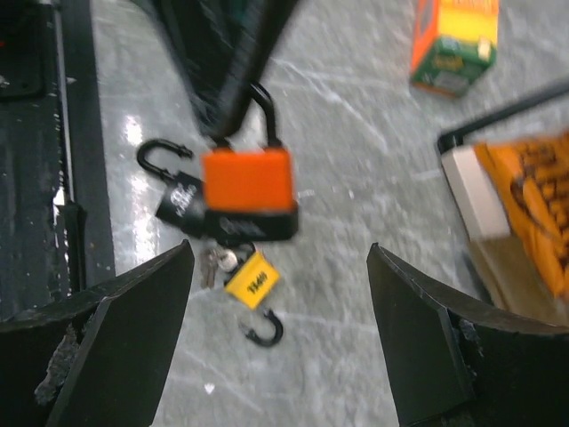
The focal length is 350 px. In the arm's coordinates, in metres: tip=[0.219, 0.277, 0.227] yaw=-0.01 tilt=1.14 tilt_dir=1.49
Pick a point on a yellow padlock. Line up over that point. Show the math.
Yellow padlock: pixel (252, 284)
Spot straight below the gripper: (258, 282)
Offset right in the image ≈ -0.006 m
Offset up in the image ≈ -0.002 m
Image right, in the arm's axes = (cos(yaw), sin(yaw)) = (cos(-0.01), sin(-0.01)) = (1.000, -0.010)
Image up, in the arm's axes = (-sin(yaw), cos(yaw)) = (0.010, 1.000)
Move = offset right · image right + offset up · image up = -0.006 · (1.000, -0.010) + (-0.002) · (0.010, 1.000) = (-0.006, -0.002) m
Goal = tip + move = (0.219, 0.277) + (-0.006, -0.002) = (0.213, 0.275) m
Distance to move = √((-0.006)² + (-0.002)²) = 0.006 m
Lined up already (within 0.02 m)? 0.006 < 0.02, so yes
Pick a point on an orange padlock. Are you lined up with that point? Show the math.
Orange padlock: pixel (252, 204)
Spot straight below the gripper: (258, 282)
Offset right in the image ≈ -0.011 m
Offset up in the image ≈ 0.023 m
Image right, in the arm's axes = (cos(yaw), sin(yaw)) = (cos(-0.01), sin(-0.01)) = (1.000, -0.010)
Image up, in the arm's axes = (-sin(yaw), cos(yaw)) = (0.010, 1.000)
Move = offset right · image right + offset up · image up = -0.011 · (1.000, -0.010) + 0.023 · (0.010, 1.000) = (-0.011, 0.023) m
Goal = tip + move = (0.219, 0.277) + (-0.011, 0.023) = (0.208, 0.300) m
Distance to move = √((-0.011)² + 0.023²) = 0.025 m
Lined up (within 0.02 m)? 0.025 ≥ 0.02, so no
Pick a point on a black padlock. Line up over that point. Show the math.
Black padlock: pixel (182, 204)
Spot straight below the gripper: (258, 282)
Offset right in the image ≈ -0.076 m
Offset up in the image ≈ 0.073 m
Image right, in the arm's axes = (cos(yaw), sin(yaw)) = (cos(-0.01), sin(-0.01)) = (1.000, -0.010)
Image up, in the arm's axes = (-sin(yaw), cos(yaw)) = (0.010, 1.000)
Move = offset right · image right + offset up · image up = -0.076 · (1.000, -0.010) + 0.073 · (0.010, 1.000) = (-0.075, 0.074) m
Goal = tip + move = (0.219, 0.277) + (-0.075, 0.074) = (0.144, 0.351) m
Distance to move = √((-0.075)² + 0.074²) = 0.105 m
Lined up already (within 0.02 m)? 0.105 ≥ 0.02, so no
